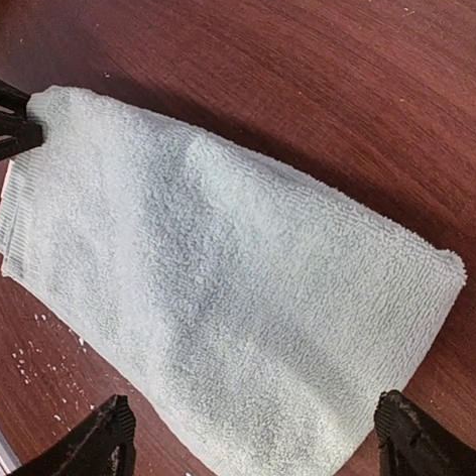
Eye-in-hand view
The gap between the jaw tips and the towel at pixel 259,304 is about 1.8 inches.
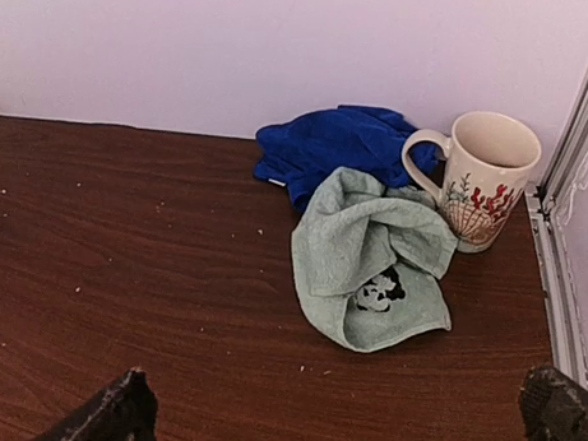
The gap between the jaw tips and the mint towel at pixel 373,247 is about 13.3 inches.
